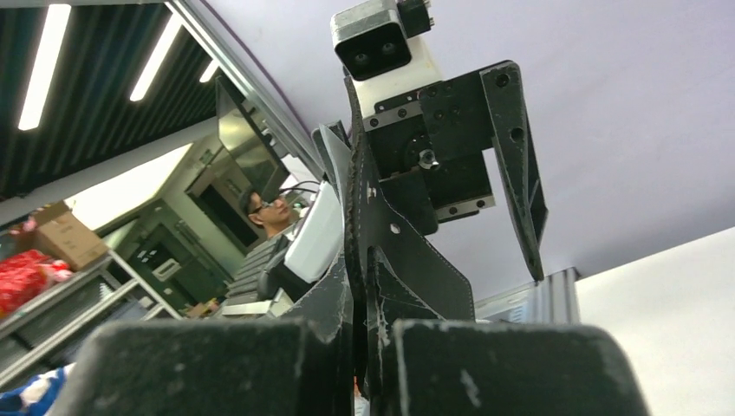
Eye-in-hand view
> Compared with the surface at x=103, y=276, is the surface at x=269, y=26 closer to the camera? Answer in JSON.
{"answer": true}
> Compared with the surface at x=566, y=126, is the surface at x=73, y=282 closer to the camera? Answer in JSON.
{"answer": false}
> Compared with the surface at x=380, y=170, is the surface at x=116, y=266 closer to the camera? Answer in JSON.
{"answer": false}
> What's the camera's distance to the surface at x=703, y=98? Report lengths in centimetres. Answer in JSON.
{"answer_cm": 51.5}
